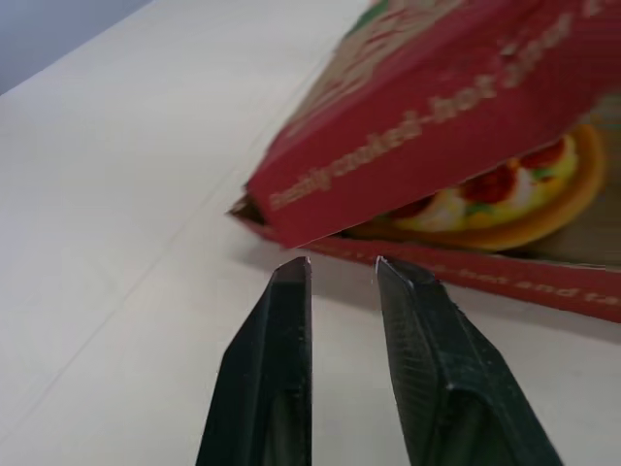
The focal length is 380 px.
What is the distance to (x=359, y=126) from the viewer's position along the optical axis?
0.454 feet

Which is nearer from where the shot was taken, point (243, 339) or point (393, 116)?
point (243, 339)

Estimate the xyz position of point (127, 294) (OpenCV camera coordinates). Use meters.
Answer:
(-0.122, 0.041, 0.252)

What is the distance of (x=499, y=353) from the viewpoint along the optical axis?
0.064 meters

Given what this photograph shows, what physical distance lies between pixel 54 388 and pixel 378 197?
21.7cm

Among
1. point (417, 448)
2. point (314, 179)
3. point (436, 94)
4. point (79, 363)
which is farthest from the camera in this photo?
point (79, 363)

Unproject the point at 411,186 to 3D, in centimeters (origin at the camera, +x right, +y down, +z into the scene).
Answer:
(3.7, -1.7, 14.0)

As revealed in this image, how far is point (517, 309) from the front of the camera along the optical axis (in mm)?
192

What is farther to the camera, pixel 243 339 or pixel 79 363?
pixel 79 363

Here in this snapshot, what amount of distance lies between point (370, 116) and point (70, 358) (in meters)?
0.227

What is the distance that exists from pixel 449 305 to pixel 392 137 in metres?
0.078

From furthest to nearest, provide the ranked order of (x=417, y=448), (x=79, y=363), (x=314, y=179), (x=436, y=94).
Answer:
(x=79, y=363), (x=314, y=179), (x=436, y=94), (x=417, y=448)

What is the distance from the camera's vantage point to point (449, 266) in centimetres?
19.4

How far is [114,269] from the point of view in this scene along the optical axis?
267 millimetres

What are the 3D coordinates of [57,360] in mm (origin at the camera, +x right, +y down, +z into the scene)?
(-155, 78, 231)

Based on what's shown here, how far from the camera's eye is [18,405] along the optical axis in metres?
0.217

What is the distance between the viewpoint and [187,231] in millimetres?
278

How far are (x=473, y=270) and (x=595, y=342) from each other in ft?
0.201

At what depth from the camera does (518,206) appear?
18.3 cm

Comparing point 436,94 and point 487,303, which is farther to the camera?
point 487,303

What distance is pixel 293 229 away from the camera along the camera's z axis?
7.26 inches

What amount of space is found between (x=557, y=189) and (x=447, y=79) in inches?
4.18
